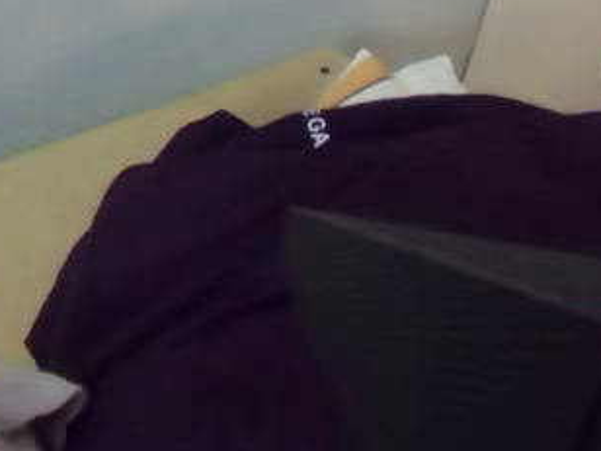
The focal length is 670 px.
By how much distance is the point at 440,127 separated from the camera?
0.787 feet

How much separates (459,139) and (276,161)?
0.063m

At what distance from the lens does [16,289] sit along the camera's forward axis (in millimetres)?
356

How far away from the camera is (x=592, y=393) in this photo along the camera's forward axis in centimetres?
5.8

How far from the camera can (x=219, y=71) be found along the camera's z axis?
53.1 cm

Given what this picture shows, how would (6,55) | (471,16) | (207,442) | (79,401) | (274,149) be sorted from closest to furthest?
(207,442) < (79,401) < (274,149) < (6,55) < (471,16)

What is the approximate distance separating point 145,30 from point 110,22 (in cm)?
3.1

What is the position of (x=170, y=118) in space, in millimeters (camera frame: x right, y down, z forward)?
(-85, -70, 430)

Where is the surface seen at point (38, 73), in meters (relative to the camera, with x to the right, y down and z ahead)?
(-0.181, -0.104, 0.429)

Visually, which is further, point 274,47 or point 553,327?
point 274,47

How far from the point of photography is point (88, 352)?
0.694ft

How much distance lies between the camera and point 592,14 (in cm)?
81.4

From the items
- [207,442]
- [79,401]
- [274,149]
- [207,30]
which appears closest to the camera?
[207,442]

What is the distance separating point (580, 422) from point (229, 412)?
0.122 metres

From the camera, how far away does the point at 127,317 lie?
8.25 inches

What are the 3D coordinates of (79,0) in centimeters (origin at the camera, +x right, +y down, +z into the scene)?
(-14.3, -14.6, 40.3)

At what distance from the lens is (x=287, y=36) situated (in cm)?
54.8

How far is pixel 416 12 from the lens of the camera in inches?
25.04

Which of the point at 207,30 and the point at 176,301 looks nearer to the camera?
the point at 176,301

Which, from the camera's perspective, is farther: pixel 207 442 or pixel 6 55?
pixel 6 55

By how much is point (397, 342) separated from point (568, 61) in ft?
2.943

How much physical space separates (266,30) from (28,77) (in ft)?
0.652

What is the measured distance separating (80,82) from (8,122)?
0.061m
